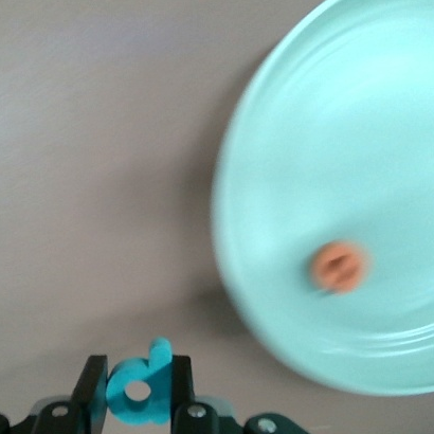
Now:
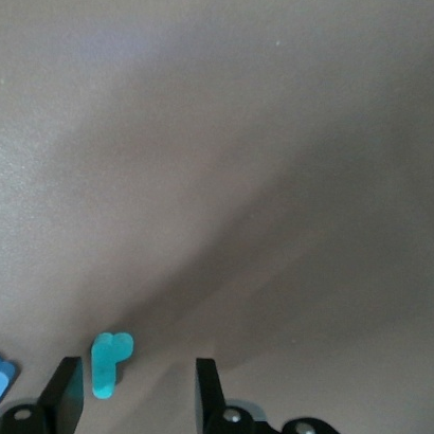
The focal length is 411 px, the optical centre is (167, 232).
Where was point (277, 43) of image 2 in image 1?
[57, 43]
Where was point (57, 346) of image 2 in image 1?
out of view
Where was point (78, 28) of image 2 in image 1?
out of view
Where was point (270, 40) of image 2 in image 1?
[51, 39]
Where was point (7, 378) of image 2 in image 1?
out of view
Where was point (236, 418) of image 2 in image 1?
on the gripper
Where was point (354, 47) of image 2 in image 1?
[117, 68]
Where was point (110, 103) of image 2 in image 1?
out of view
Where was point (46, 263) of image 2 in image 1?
out of view
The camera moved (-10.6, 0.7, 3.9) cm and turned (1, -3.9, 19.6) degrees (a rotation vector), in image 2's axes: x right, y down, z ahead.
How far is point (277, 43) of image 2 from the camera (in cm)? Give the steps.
Same point in image 1: (57, 43)
Lens distortion: small
Without the rotation = (57, 43) rotated by (-1, 3.9, -19.6) degrees = (33, 97)
Parallax in x = 33 − 277 = -244 px
Pixels from centre = 33 − 167 = -134 px
Depth = (focal length × move right − pixels from centre × move ahead) / parallax = (411 × (-10.6) − (-134) × 3.9) / (-244) = (-4356.6 − (-522.6)) / (-244) = -3834 / (-244) = 15.7 cm
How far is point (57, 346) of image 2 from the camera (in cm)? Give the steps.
Same point in image 1: out of view, so can't triangulate
Depth ≈ 17.2 cm
